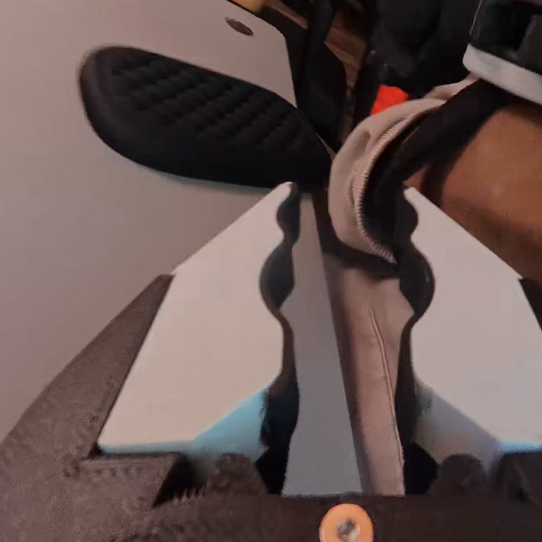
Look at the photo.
Depth of point x=289, y=402 from the viewer (metres)? A rough figure will do. Answer in a sentence.
Answer: The camera is 0.08 metres from point x=289, y=402.
Say which is more distant from the camera: point x=86, y=392 or point x=465, y=170. Answer in a sentence.
Answer: Point x=465, y=170 is farther.
How far would I have to move to get from point x=465, y=170 to point x=80, y=346 in a straight line (metres)? A rough figure will do. Tell me briefly.
Answer: approx 0.16 metres
